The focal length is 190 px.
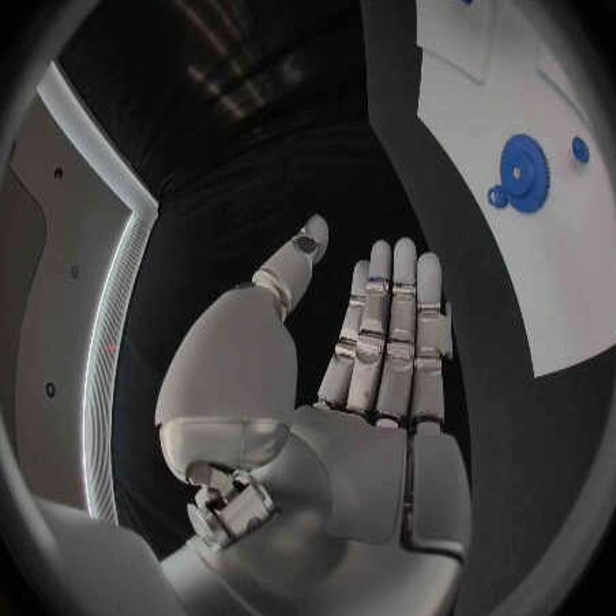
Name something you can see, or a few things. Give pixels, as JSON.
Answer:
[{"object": "gear", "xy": [524, 172]}]

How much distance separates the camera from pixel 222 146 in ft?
3.23

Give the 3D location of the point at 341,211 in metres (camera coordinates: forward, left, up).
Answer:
(0.743, -0.142, 0.327)

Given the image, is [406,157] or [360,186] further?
[360,186]

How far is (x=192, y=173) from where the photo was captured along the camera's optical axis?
1.08 meters

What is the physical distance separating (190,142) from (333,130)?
3.047 ft

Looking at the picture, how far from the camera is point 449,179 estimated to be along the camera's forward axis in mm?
228

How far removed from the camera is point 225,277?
0.80 metres

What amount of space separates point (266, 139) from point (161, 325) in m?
1.10

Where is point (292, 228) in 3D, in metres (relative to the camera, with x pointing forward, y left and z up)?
(0.776, 0.068, 0.277)

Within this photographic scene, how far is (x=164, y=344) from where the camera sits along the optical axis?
0.80 meters

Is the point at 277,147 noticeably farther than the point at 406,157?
Yes

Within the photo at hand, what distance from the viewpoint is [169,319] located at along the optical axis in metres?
0.83

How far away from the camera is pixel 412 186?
0.38 m

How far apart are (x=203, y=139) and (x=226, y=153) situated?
180mm

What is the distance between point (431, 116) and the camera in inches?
8.21

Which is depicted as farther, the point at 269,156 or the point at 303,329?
the point at 269,156

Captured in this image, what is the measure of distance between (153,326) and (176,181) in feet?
2.93
